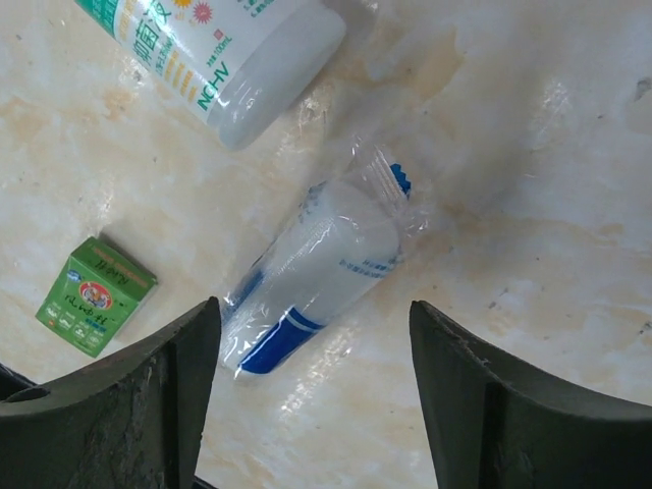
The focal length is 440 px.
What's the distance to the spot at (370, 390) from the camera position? 20.3 cm
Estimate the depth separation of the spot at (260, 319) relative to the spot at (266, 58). 5.9 cm
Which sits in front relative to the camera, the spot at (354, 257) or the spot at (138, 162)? the spot at (354, 257)
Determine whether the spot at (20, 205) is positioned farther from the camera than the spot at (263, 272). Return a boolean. true
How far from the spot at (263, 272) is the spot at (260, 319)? 1.7 cm
